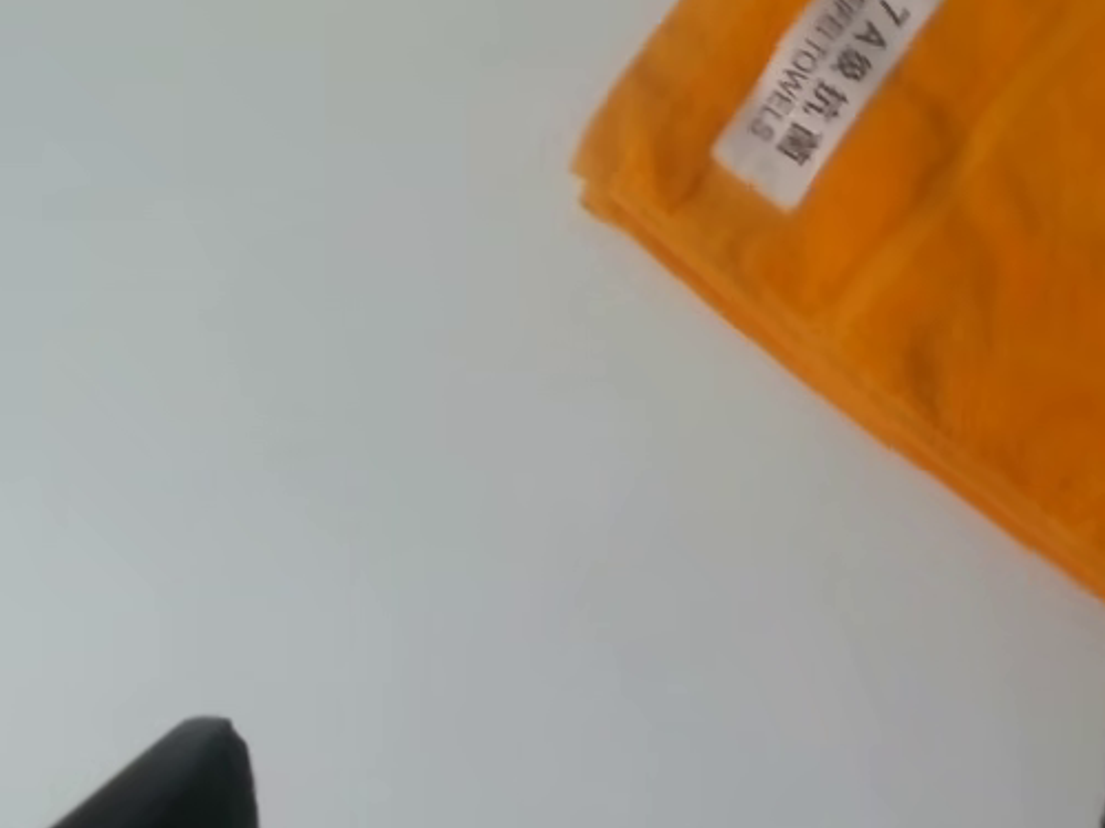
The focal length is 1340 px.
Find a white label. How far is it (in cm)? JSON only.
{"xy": [836, 58], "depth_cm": 39.0}
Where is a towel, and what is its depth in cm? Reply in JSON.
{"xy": [1022, 237], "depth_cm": 38.3}
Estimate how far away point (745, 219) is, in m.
0.39
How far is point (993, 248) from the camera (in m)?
0.38
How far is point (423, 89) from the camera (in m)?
0.40
